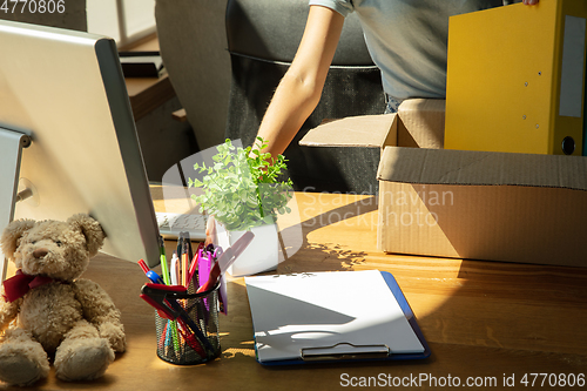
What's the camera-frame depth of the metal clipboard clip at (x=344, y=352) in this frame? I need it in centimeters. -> 93.4
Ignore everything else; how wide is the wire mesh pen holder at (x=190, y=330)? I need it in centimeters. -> 9.5
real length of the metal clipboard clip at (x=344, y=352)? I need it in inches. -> 4.4
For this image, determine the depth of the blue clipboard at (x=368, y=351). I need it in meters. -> 0.930
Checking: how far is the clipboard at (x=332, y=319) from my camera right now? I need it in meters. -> 1.011
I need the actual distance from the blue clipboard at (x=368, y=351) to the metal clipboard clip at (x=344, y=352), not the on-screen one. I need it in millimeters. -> 30
